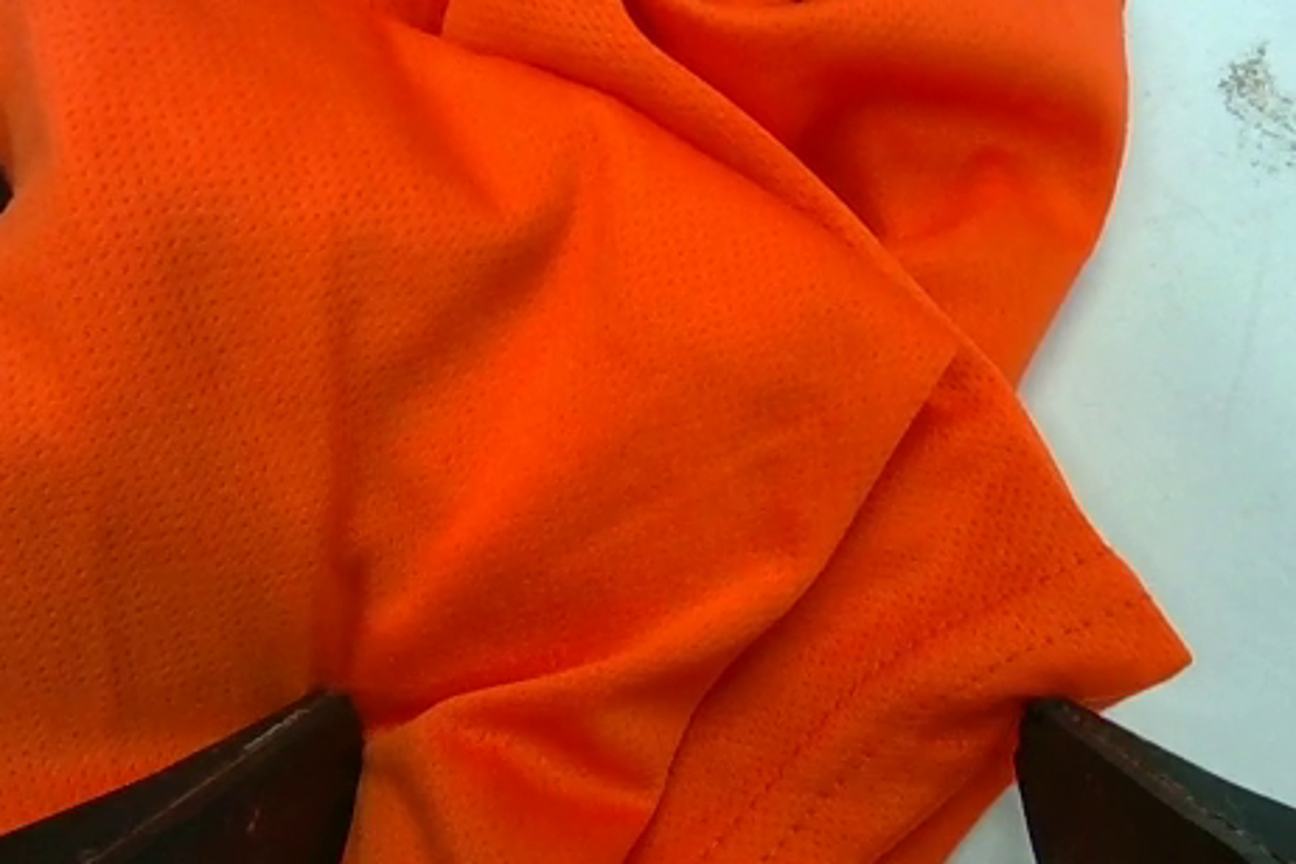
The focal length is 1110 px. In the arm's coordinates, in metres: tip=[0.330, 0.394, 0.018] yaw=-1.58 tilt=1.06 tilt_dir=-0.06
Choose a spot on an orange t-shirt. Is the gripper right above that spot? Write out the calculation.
Orange t-shirt: pixel (495, 321)
Spot straight below the gripper: (680, 722)
Error right in the picture ~ -0.023 m
Error up in the picture ~ 0.045 m
Picture right, in the arm's axes = (cos(yaw), sin(yaw)) = (cos(-1.58), sin(-1.58)) = (-0.009, -1.000)
Picture up, in the arm's axes = (-sin(yaw), cos(yaw)) = (1.000, -0.009)
Move = error right * picture right + error up * picture up = -0.023 * (-0.009, -1.000) + 0.045 * (1.000, -0.009) = (0.045, 0.023) m
New position = tip + move = (0.330, 0.394) + (0.045, 0.023) = (0.375, 0.417) m
Distance to move = sqrt(0.045**2 + 0.023**2) = 0.051 m
Lined up (within 0.02 m)? 0.051 >= 0.02, so no
